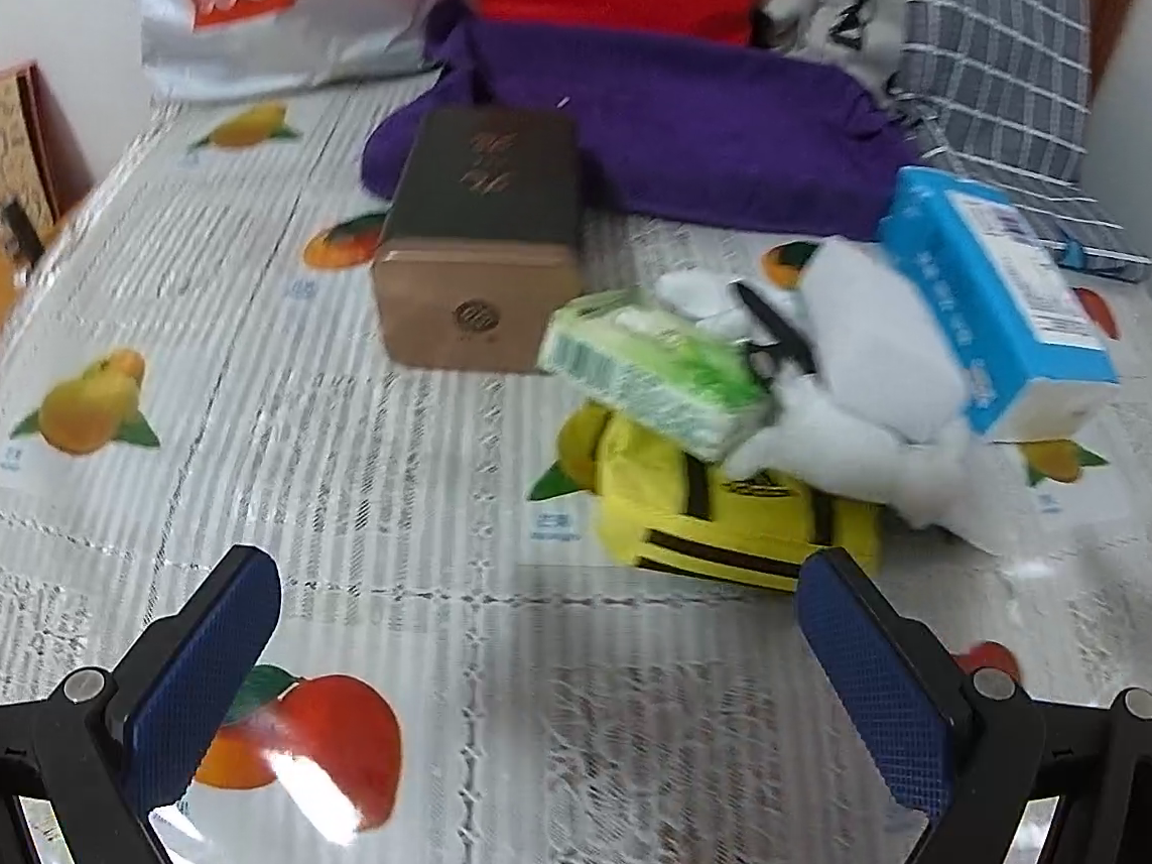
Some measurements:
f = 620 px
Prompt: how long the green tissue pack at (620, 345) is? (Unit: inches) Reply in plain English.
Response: The real-world length of the green tissue pack at (620, 345) comes to approximately 3.2 in.

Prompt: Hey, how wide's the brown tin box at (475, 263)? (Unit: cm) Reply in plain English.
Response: The real-world width of the brown tin box at (475, 263) is close to 7.4 cm.

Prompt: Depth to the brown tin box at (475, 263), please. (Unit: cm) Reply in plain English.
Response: Relative to the camera, the brown tin box at (475, 263) sits at a depth of 22.1 cm.

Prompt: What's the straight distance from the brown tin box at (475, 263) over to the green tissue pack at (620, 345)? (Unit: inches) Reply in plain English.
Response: The segment joining the brown tin box at (475, 263) and the green tissue pack at (620, 345) has a length of 2.4 in.

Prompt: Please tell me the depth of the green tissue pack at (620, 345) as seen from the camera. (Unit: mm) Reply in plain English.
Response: The z-distance from the camera to the green tissue pack at (620, 345) is 205 mm.

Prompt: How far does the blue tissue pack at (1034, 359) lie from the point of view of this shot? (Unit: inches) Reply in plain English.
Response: The camera is separated from the blue tissue pack at (1034, 359) by 8.5 in.

